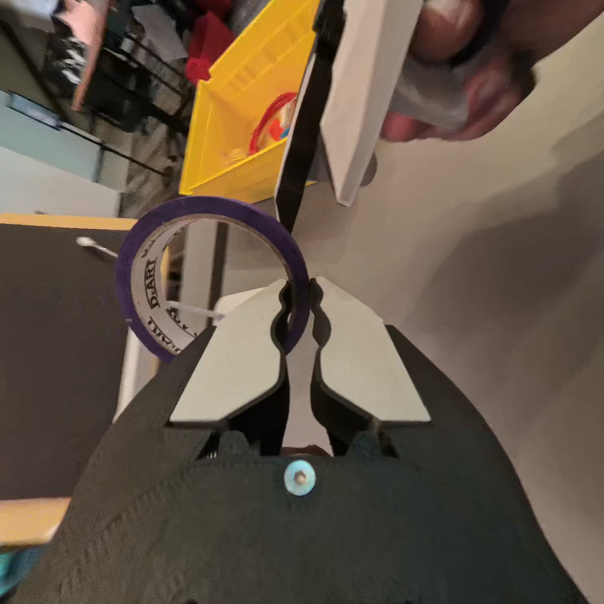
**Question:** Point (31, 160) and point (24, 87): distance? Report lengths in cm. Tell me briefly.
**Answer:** Best guess: 245.3 cm.

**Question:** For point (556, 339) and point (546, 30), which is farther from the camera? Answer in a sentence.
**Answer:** That would be point (556, 339).

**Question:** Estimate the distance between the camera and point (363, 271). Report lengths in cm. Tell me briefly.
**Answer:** 30.1 cm.

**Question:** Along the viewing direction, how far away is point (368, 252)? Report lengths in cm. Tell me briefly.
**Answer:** Depth: 30.1 cm.

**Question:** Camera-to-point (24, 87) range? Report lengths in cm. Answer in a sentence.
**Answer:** It's roughly 439.0 cm from the lens.

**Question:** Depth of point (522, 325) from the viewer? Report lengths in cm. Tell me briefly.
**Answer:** Depth: 20.2 cm.

